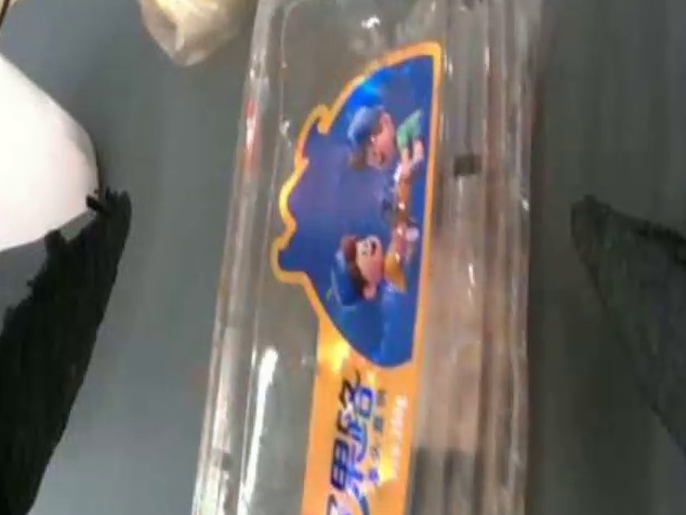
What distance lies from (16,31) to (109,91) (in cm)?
27.6

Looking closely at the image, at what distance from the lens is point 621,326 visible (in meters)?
0.109

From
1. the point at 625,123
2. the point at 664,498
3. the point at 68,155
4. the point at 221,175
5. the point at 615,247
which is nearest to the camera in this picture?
the point at 615,247

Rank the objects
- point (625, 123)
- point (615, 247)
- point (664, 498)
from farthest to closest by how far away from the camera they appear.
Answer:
point (625, 123) → point (664, 498) → point (615, 247)

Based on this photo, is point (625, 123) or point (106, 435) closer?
point (625, 123)

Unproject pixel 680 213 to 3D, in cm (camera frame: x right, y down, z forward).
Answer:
(8.6, -0.9, 14.0)

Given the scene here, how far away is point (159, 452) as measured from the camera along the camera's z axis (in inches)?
9.34

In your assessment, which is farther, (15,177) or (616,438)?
(15,177)

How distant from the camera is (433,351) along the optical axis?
0.131 metres

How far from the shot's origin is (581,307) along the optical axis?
149 millimetres

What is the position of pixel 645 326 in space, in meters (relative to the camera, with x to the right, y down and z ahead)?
(0.056, 0.009, 0.102)

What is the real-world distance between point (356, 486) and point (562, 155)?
0.094 m

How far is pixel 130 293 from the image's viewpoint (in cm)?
27.5

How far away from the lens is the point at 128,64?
33.6 centimetres

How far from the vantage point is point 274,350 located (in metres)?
0.160

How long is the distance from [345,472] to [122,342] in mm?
176

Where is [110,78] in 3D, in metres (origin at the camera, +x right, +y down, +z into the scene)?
(-0.161, -0.093, 0.348)

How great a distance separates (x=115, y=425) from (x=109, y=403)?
0.011 m

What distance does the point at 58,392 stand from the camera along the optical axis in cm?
8.8

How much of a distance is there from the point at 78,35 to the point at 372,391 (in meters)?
0.384

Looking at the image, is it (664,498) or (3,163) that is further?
(3,163)

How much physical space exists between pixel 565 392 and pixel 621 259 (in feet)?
0.159

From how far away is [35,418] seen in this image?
0.081 meters
